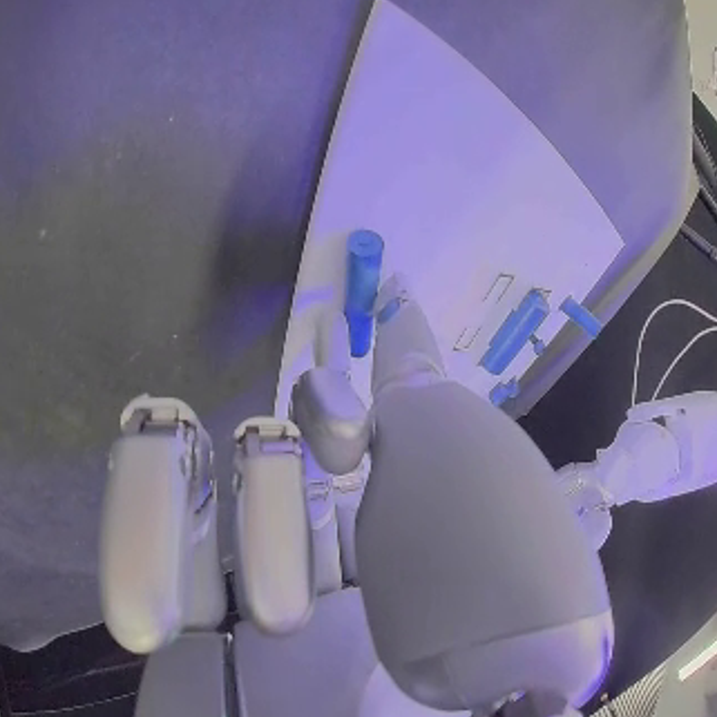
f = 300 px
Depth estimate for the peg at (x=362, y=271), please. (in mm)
111mm
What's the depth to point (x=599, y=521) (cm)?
28.9cm
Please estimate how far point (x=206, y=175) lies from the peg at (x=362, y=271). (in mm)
59mm
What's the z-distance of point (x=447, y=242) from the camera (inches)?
5.5in
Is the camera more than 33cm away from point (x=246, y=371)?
No
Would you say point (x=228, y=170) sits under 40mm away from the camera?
No
